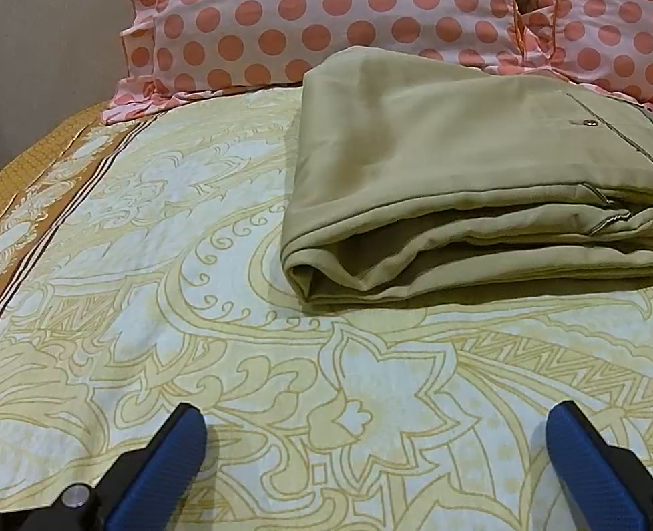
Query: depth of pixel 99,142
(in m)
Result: About 0.351 m
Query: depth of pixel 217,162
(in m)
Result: About 0.259 m
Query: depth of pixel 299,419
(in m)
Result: About 0.112 m
